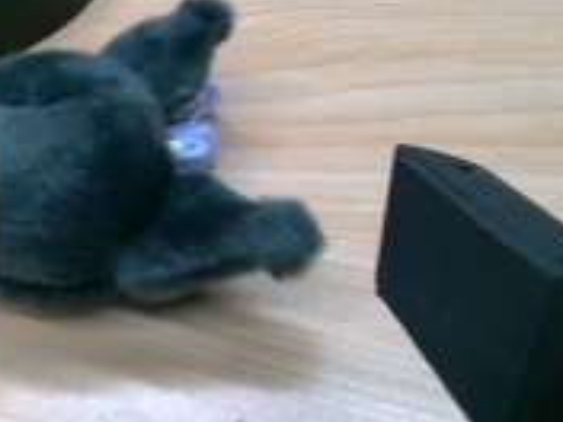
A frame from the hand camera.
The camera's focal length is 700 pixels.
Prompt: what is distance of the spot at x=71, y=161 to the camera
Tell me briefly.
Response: The camera depth at the spot at x=71, y=161 is 14.3 centimeters.

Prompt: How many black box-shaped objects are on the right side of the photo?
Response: One

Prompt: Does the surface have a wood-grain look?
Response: Yes, it does

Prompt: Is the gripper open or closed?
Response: Can't tell from this view

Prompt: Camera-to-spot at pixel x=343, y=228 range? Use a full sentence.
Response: The distance from the camera to the spot at pixel x=343, y=228 is 18.9 centimeters.

